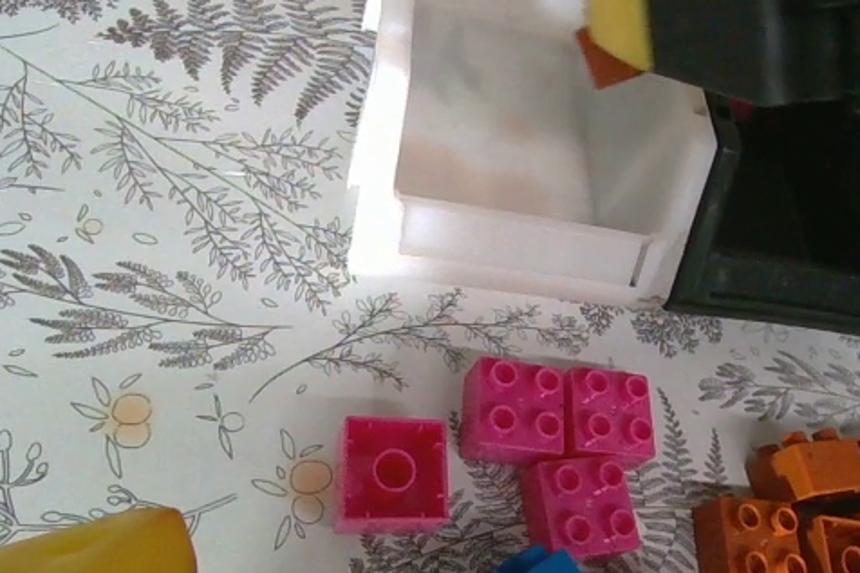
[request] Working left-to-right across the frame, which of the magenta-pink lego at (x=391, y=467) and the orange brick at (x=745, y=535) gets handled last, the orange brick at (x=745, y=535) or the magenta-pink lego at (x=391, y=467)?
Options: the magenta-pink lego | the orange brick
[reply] the orange brick
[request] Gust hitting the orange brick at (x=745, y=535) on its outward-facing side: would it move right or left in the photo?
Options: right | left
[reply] left
